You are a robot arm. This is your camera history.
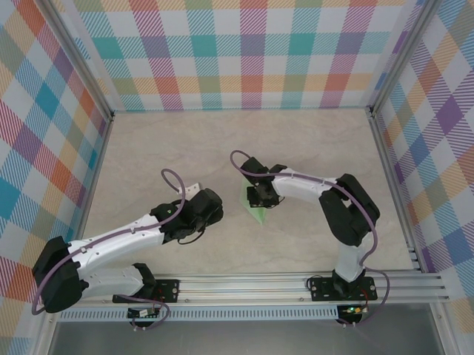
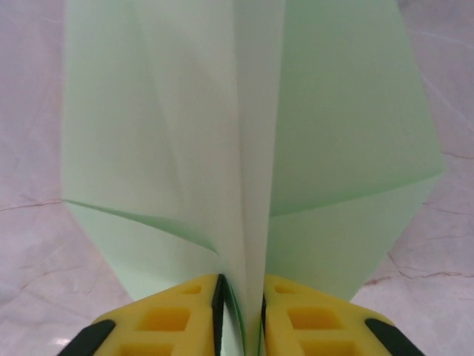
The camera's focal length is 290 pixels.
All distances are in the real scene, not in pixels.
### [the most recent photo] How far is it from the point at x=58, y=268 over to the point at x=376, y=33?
5.5 in

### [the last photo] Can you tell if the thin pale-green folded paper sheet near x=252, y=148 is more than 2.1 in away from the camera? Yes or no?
Yes

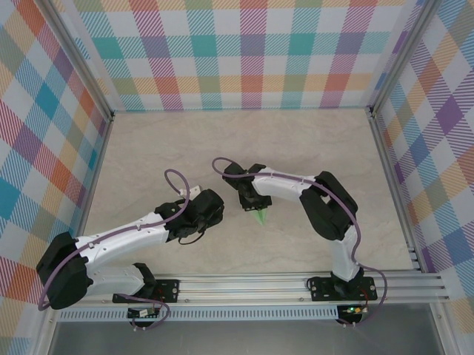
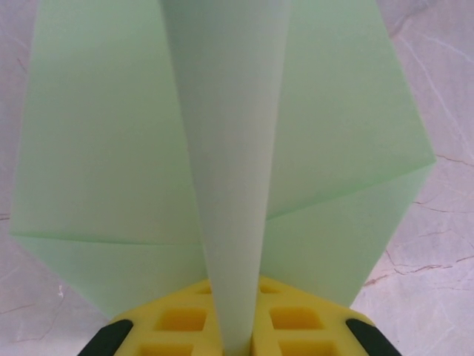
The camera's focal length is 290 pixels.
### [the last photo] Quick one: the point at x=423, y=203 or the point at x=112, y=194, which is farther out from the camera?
The point at x=423, y=203

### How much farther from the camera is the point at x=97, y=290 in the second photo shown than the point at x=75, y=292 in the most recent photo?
1.2 in

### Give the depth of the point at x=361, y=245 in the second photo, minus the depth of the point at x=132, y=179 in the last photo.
0.9 in

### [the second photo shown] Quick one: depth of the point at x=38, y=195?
4.3 in

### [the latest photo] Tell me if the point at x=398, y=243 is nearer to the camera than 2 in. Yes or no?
No

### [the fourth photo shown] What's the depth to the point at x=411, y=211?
3.9 in

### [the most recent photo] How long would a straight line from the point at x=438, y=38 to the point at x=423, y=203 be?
2.1 in

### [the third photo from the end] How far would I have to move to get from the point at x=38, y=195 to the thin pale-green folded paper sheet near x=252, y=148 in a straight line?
3.2 in

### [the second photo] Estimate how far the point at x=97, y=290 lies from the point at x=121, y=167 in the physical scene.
2.1 in

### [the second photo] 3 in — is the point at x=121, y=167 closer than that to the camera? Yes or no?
No

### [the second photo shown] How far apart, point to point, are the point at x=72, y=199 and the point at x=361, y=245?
4.2 in

